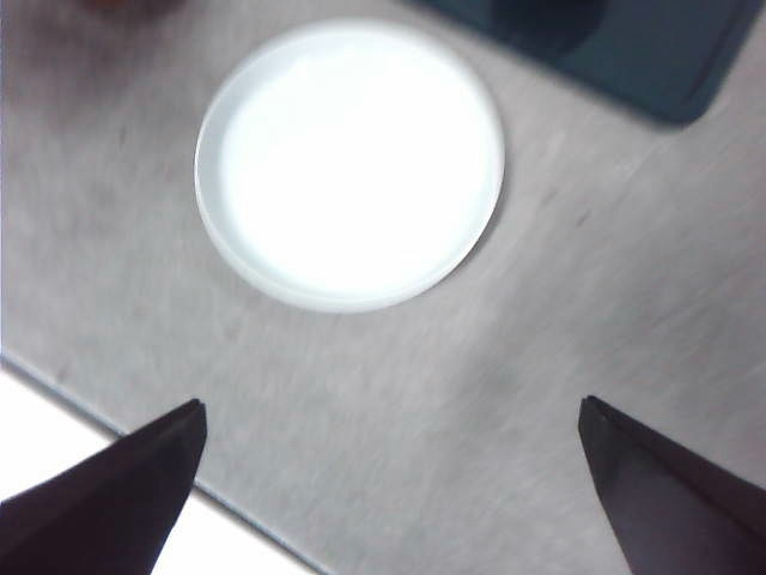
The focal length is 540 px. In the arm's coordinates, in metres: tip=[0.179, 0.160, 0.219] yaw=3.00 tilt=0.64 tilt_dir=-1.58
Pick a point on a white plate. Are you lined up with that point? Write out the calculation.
White plate: at (350, 161)
Spot straight below the gripper: (423, 425)
Offset right in the picture ≈ -0.045 m
Offset up in the picture ≈ 0.162 m
Picture right, in the arm's axes = (cos(yaw), sin(yaw)) = (cos(3.00), sin(3.00)) = (-0.990, 0.141)
Picture up, in the arm's axes = (-sin(yaw), cos(yaw)) = (-0.141, -0.990)
Move = offset right · picture right + offset up · picture up = -0.045 · (-0.990, 0.141) + 0.162 · (-0.141, -0.990) = (0.022, -0.167) m
Target = tip + move = (0.179, 0.160) + (0.022, -0.167) = (0.201, -0.007) m
Length of the move = √(0.022² + (-0.167)²) = 0.168 m
Lined up (within 0.02 m)? 0.168 ≥ 0.02, so no
